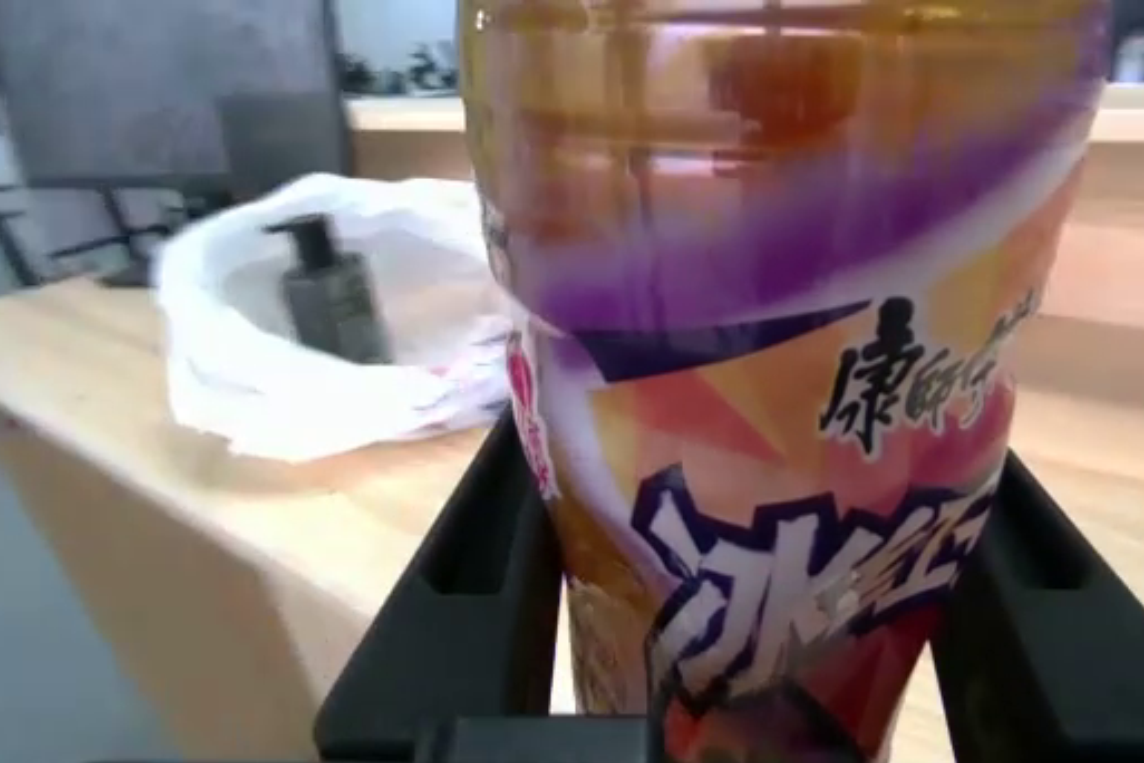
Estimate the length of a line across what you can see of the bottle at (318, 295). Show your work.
True size ≈ 6.3 cm
Endpoints: (285, 305), (369, 282)
Size in pixels = √((369 - 285)² + (305 - 282)²) = 87 px
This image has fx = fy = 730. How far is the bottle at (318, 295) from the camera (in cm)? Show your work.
Depth = focal length · true size / size in pixels = 730 · 6.3 / 87 = 52.9 cm
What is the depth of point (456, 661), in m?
0.071
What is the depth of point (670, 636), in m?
0.083
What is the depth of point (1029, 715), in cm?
7.0
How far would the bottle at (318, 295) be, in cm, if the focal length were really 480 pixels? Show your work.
Depth = focal length · true size / size in pixels = 480 · 6.3 / 87 = 34.8 cm
